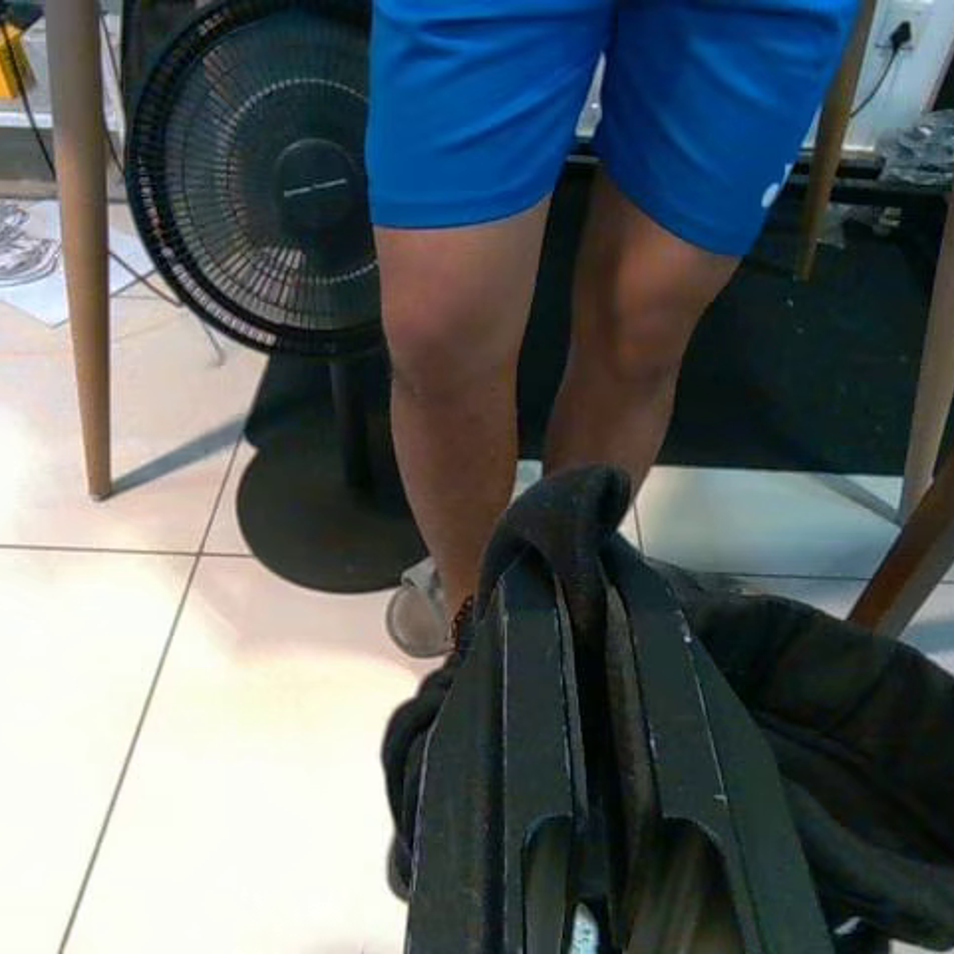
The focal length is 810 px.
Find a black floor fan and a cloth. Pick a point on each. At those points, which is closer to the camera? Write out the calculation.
Black floor fan: pixel (245, 173), depth ≈ 71.4 cm
Cloth: pixel (714, 88), depth ≈ 49.5 cm
Compare the depths: 49.5 < 71.4
Answer: cloth
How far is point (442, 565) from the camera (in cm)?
74.0
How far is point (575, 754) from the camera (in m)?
0.07
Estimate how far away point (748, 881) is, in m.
0.06
